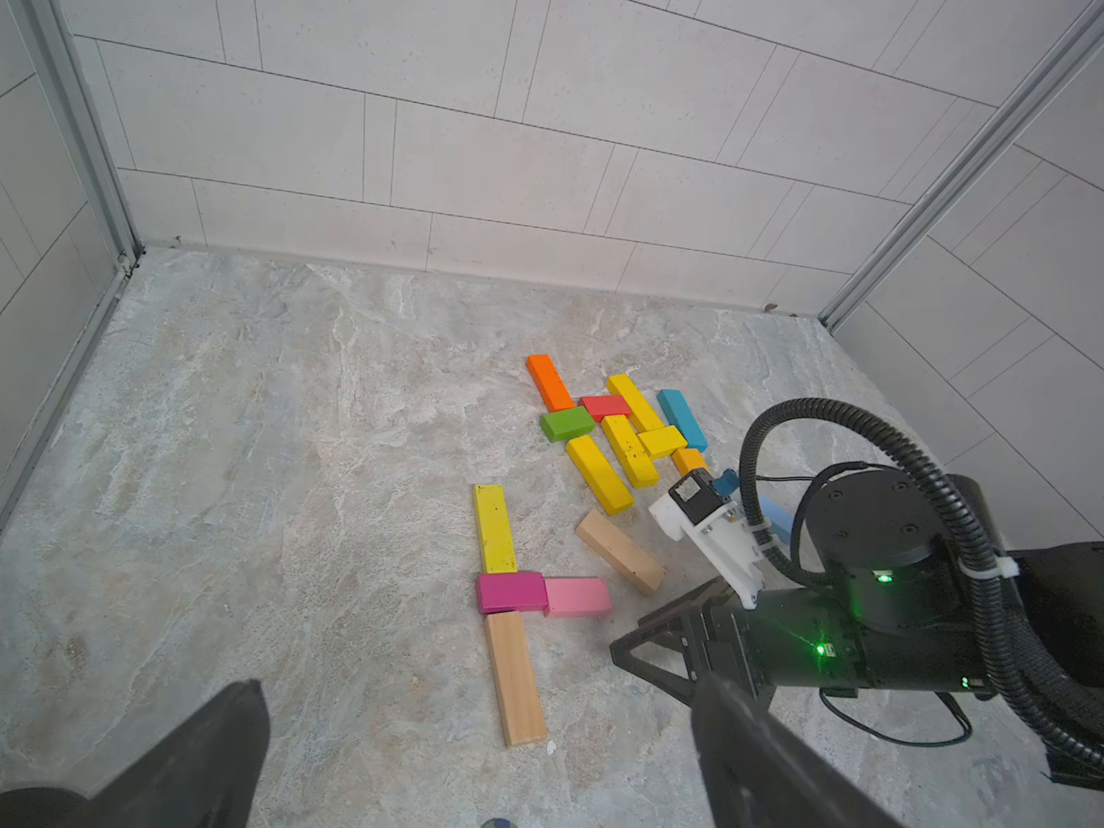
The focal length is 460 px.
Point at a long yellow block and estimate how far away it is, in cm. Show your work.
Position in the image: (614, 495)
Endpoints: (575, 438), (623, 510)
Apparent size = √((623 − 575)² + (510 − 438)²) = 87 px
Actual size ≈ 8.8 cm
Depth = focal length × actual size ÷ apparent size = 460 × 8.8 ÷ 87 = 46.5 cm
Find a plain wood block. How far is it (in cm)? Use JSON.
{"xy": [504, 628], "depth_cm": 37.2}
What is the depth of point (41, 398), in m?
0.458
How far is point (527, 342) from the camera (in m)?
0.608
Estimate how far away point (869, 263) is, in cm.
78.7
